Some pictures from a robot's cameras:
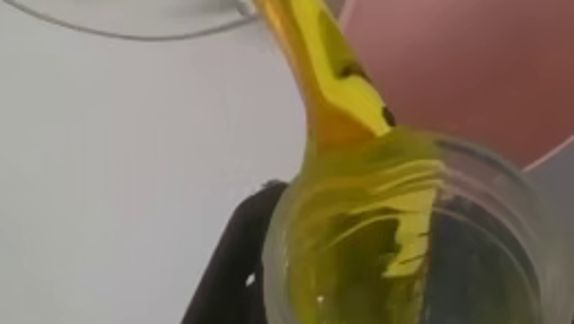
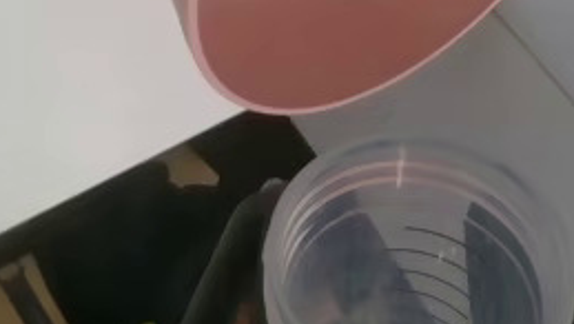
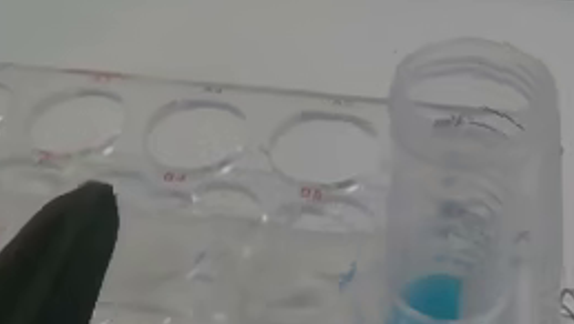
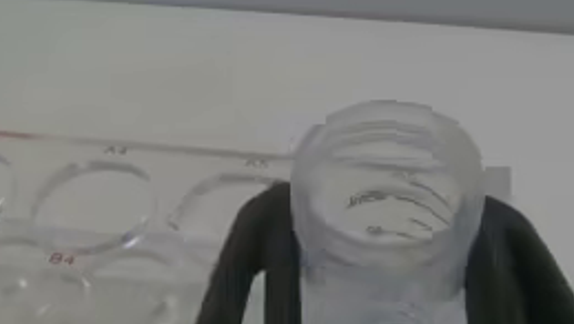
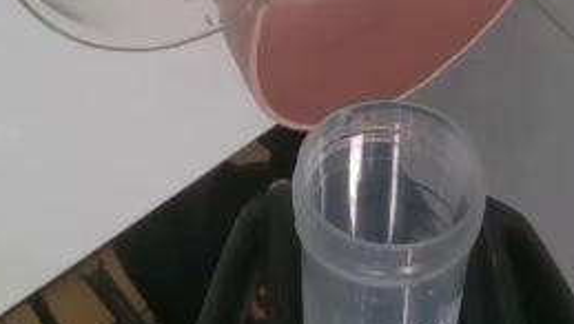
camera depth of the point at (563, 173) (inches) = 21
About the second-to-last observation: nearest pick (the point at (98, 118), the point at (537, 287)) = point at (537, 287)
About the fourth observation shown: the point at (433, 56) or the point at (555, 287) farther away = point at (433, 56)
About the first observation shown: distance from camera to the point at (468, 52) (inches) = 11
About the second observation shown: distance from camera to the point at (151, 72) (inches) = 13
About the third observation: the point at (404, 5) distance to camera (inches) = 15
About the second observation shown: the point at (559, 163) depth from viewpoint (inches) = 17
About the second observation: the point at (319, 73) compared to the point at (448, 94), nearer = point at (319, 73)
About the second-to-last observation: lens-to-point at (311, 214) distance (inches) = 4
